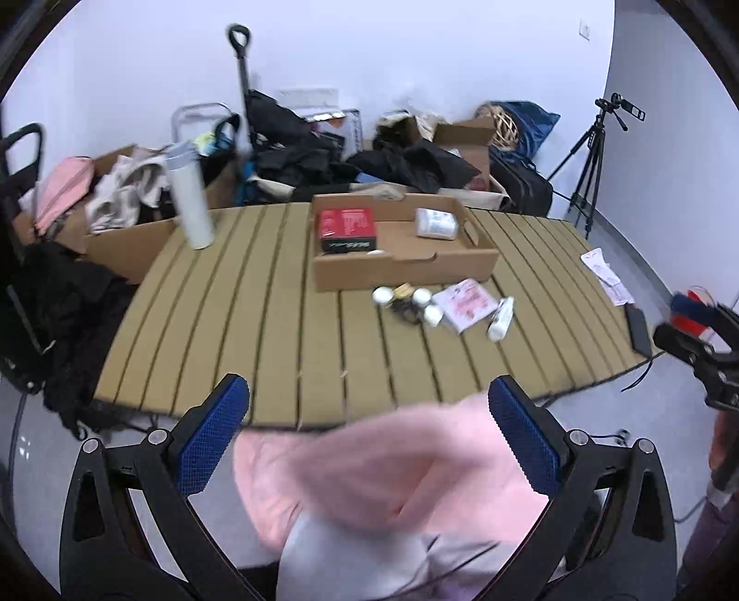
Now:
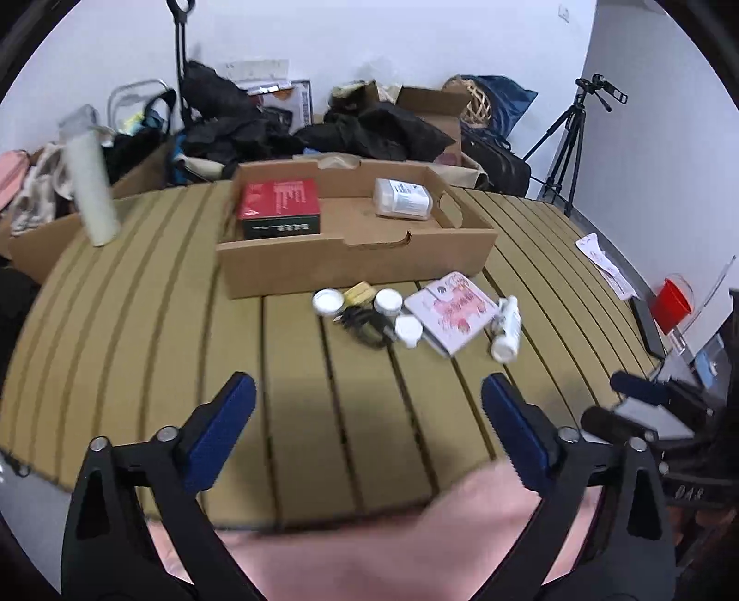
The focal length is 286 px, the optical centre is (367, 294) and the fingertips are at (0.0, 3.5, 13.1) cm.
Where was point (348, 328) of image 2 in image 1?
[395, 312]
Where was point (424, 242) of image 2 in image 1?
[447, 259]
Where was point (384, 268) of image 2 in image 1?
[420, 275]
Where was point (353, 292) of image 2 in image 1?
[399, 290]
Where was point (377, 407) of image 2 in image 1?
[412, 363]
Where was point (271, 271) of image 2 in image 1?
[345, 275]
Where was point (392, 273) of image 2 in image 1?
[426, 278]
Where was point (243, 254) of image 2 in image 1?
[330, 263]
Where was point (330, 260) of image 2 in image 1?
[384, 269]
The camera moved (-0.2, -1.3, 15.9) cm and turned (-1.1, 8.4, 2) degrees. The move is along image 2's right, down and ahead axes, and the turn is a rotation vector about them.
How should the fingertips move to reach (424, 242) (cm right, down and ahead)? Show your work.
In image 1: (447, 259)
Lens distortion: too large to triangulate
Depth by eye ≈ 29.0 cm
Right of the camera ≈ 5.9 cm
Down from the camera ≈ -5.4 cm
From the fingertips = (right, down, depth) − fingertips = (5.9, -5.4, 29.0) − (0.0, 3.5, 13.1) = (5.9, -8.9, 15.9) cm
Between the fingers? no
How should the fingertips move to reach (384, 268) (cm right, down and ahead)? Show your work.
In image 1: (420, 275)
Lens distortion: small
Corrected for the turn = (420, 275) rotated by (1.1, -8.4, -2) degrees = (377, 269)
Disparity in x = 377 − 384 = -7 px, too small to triangulate
Depth by eye ≈ 30.3 cm
Right of the camera = (x − centre x) × depth / focal length = (384 − 367) × 30.3 / 286 = 1.8 cm
Down from the camera = (y − centre y) × depth / focal length = (268 − 294) × 30.3 / 286 = -2.8 cm
From the fingertips = (right, down, depth) − fingertips = (1.8, -2.8, 30.3) − (0.0, 3.5, 13.1) = (1.8, -6.3, 17.2) cm
Between the fingers? no
